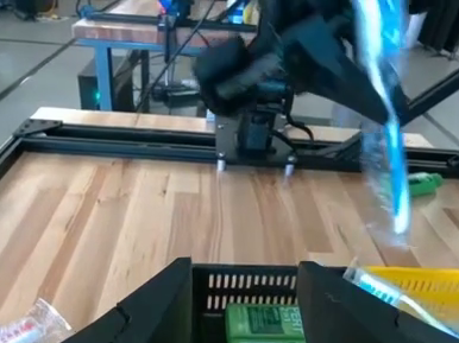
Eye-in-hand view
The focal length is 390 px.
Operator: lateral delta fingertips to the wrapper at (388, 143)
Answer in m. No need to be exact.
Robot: right 0.09 meters
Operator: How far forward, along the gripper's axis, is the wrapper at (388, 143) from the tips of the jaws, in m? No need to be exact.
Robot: 0.13 meters
